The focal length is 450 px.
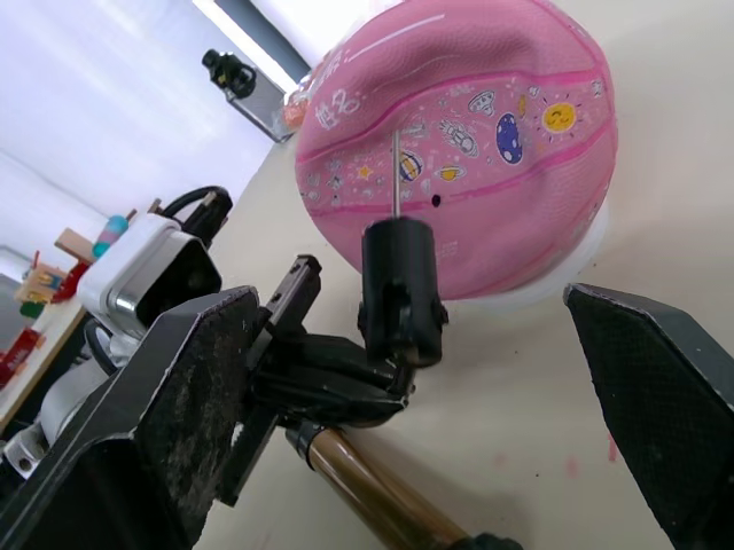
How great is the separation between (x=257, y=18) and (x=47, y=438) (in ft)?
3.115

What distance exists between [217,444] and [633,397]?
73mm

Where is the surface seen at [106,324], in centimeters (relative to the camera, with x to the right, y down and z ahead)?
(-11.8, 2.3, 19.6)

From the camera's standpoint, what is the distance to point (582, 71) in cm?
18.7

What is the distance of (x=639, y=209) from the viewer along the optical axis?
24.5cm

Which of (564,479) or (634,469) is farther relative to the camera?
(564,479)

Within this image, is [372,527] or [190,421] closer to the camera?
[190,421]

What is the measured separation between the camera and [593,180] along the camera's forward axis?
198 mm

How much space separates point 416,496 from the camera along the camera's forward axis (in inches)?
9.33

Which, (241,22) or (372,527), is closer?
(372,527)

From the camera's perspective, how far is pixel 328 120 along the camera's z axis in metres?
0.252

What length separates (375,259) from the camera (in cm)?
11.3

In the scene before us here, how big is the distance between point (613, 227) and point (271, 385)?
203 mm

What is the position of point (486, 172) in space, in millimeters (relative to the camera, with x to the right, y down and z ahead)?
(60, -52, 231)

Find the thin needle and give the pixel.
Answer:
(396,172)

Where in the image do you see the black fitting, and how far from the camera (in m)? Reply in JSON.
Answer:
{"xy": [400, 292], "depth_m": 0.106}

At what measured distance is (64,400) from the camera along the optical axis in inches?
10.33

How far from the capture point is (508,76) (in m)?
0.196
